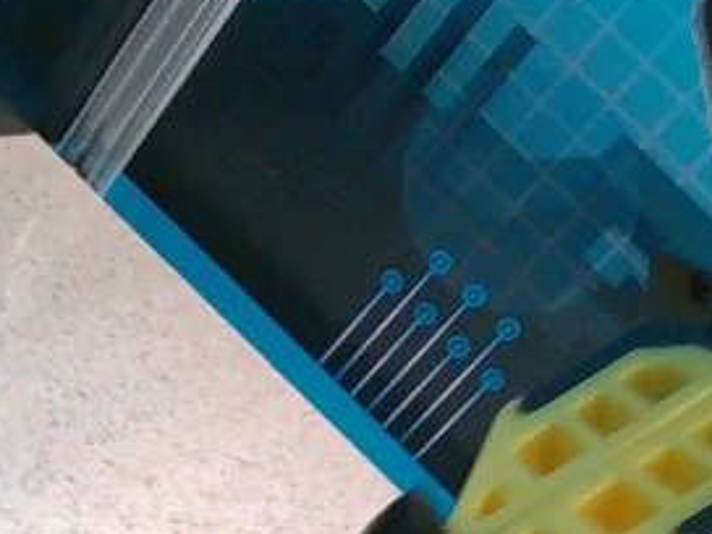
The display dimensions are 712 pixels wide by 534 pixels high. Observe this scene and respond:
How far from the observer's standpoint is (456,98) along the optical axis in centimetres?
76.5

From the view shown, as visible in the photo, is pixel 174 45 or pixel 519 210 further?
pixel 174 45

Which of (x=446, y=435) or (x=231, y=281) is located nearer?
(x=446, y=435)

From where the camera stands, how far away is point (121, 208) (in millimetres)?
861

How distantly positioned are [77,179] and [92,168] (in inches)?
1.97

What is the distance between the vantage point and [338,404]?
821 mm

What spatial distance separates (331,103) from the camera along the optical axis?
804 millimetres

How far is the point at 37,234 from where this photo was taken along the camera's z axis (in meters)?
0.72

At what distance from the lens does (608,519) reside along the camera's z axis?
15.5 cm

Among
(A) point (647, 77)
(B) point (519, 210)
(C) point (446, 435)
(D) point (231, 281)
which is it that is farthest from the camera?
(D) point (231, 281)

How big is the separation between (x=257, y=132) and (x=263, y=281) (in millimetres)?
119

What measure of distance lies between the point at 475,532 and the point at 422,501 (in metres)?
0.02

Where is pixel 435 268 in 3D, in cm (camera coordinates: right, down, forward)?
(6.3, 0.2, 79.2)

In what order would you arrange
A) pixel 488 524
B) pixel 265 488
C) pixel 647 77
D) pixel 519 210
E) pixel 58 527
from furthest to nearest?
pixel 519 210 > pixel 647 77 > pixel 265 488 > pixel 58 527 > pixel 488 524

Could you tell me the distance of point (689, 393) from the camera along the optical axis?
166 mm

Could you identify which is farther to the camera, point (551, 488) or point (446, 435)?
point (446, 435)

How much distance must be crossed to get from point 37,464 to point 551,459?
0.44 metres

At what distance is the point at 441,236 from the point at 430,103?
0.326 ft

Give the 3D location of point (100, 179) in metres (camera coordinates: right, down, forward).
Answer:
(-0.203, -0.068, 0.862)

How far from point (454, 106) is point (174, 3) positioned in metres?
0.23

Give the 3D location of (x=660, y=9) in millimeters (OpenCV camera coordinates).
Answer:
(209, -175, 698)

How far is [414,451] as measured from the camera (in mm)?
822

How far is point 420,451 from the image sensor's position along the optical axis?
82.0 cm
